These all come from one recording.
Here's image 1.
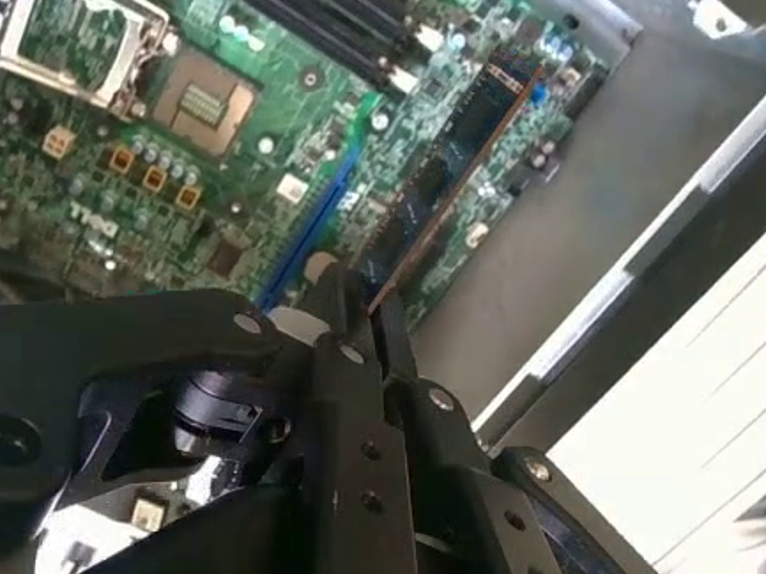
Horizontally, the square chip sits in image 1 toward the left.
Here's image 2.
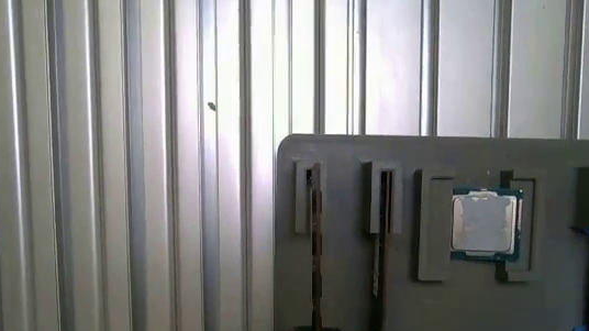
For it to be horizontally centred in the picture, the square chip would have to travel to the left.
